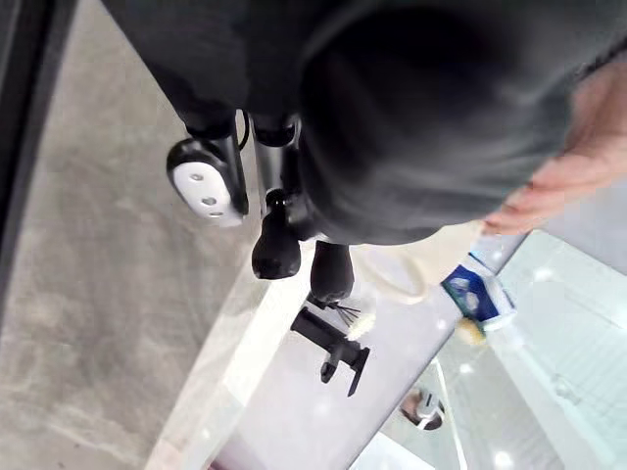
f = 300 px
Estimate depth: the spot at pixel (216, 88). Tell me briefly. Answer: 6.5 cm, roughly.
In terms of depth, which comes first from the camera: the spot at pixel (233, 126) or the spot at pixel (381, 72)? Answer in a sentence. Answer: The closer one is the spot at pixel (381, 72).
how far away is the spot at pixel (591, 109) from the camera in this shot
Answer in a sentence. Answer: That's 16.1 cm.
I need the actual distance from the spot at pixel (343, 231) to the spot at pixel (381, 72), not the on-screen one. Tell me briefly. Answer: Estimated: 3.9 cm.
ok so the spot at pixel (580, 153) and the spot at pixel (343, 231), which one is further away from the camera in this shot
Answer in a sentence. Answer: The spot at pixel (580, 153) is the farther one.
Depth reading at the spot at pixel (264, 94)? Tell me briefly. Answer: Depth: 6.6 cm.
